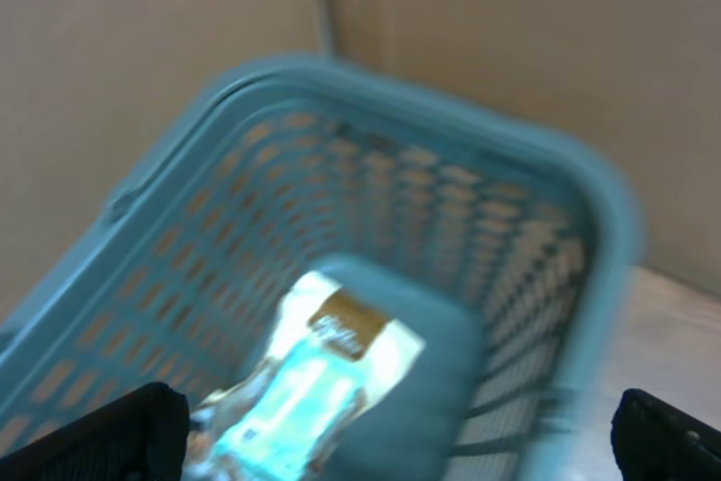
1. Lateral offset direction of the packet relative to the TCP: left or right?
left
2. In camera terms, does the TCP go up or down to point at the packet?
down
